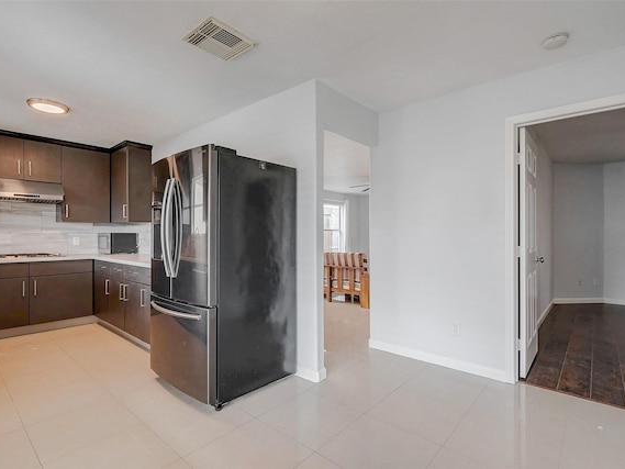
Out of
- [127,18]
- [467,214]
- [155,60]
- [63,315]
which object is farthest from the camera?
[63,315]

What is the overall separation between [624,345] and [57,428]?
5.10 metres

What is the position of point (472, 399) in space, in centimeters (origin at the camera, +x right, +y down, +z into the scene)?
(116, 119, 242)

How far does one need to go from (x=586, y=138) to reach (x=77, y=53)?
5485 millimetres

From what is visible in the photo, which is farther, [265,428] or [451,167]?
[451,167]

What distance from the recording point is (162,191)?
2694 mm

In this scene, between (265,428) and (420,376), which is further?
(420,376)

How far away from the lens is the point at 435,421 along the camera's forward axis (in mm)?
2137

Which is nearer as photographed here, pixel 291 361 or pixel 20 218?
pixel 291 361

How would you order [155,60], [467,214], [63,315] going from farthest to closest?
[63,315]
[467,214]
[155,60]

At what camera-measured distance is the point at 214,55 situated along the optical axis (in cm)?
238

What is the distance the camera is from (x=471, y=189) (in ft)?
9.50

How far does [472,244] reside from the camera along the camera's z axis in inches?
114

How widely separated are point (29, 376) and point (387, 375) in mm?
2996

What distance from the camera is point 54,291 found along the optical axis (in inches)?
165

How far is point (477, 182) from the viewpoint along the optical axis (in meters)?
2.86

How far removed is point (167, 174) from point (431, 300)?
252cm

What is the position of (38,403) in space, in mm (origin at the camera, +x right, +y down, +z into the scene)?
(-1913, 1185, 2422)

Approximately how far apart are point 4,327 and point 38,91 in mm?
2681

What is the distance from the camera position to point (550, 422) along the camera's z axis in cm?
211

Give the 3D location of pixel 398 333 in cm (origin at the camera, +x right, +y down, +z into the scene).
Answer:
(86, 99, 336)

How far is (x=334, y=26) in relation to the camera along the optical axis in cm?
205

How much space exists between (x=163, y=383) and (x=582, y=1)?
12.3ft
